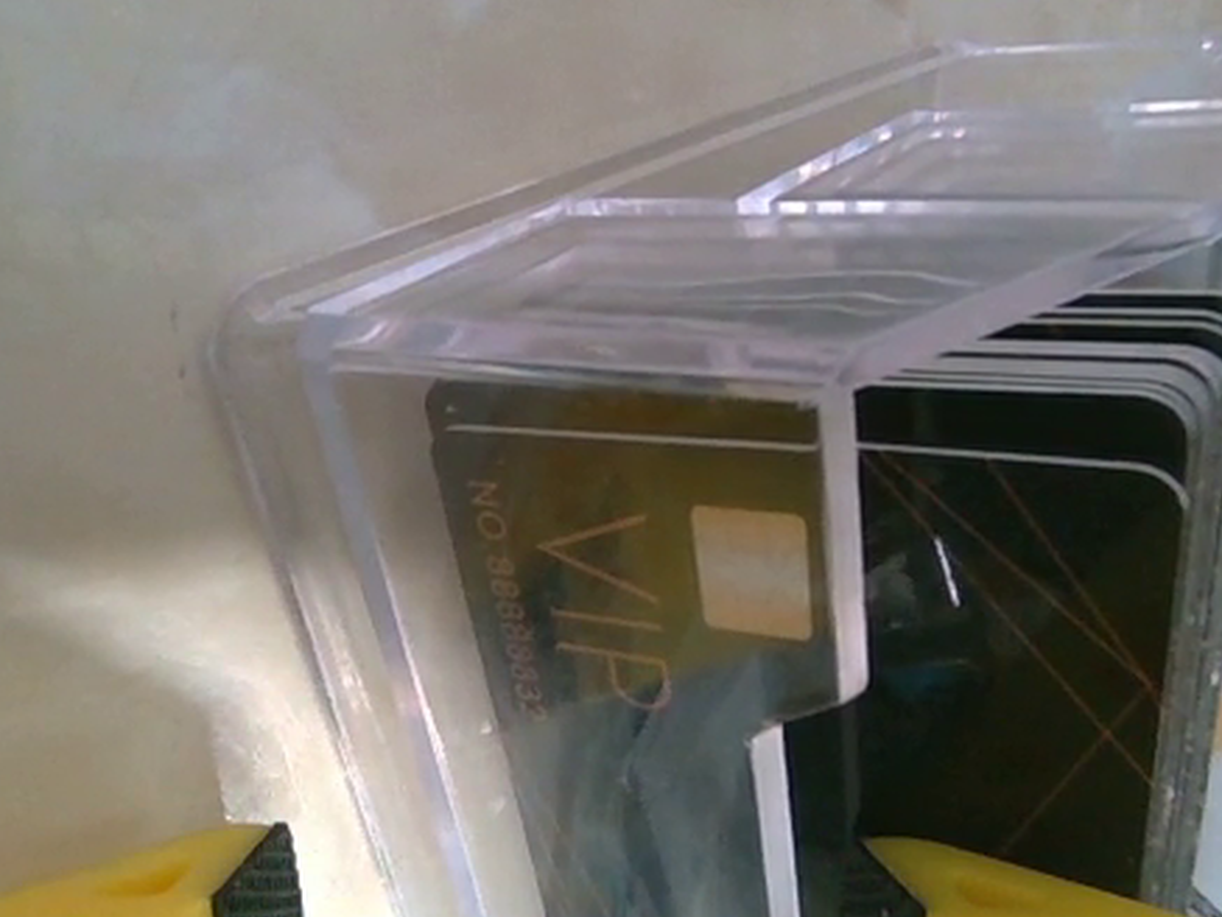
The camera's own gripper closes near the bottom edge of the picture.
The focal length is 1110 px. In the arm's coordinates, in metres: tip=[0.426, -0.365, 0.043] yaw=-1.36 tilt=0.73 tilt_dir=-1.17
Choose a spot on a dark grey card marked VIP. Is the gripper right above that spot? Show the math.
Dark grey card marked VIP: at (611, 641)
Where the gripper would land: (522, 844)
Error right in the picture ~ 0.000 m
Error up in the picture ~ 0.025 m
Picture right, in the arm's axes = (cos(yaw), sin(yaw)) = (cos(-1.36), sin(-1.36)) = (0.209, -0.978)
Picture up, in the arm's axes = (-sin(yaw), cos(yaw)) = (0.978, 0.209)
Move = error right * picture right + error up * picture up = 0.000 * (0.209, -0.978) + 0.025 * (0.978, 0.209) = (0.024, 0.005) m
Target = tip + move = (0.426, -0.365) + (0.024, 0.005) = (0.450, -0.360) m
Length of the move = sqrt(0.024**2 + 0.005**2) = 0.025 m
Lined up (within 0.02 m)? 0.025 >= 0.02, so no
